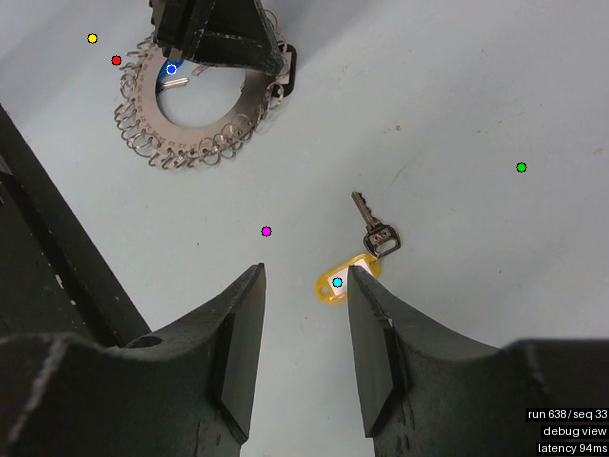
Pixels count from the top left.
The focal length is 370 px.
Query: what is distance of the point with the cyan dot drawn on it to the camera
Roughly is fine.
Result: About 266 mm
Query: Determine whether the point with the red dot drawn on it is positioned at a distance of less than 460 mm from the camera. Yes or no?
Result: Yes
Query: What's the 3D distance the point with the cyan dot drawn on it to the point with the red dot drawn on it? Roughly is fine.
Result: About 308 mm
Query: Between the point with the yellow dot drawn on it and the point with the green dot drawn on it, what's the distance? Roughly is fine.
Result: About 417 mm
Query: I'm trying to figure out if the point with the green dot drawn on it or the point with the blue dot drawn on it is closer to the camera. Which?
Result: The point with the green dot drawn on it
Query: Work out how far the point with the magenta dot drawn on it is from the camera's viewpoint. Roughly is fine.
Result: About 288 mm
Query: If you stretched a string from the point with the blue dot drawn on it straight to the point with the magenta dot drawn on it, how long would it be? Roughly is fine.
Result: About 186 mm
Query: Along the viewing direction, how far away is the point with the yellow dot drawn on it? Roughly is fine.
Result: About 376 mm
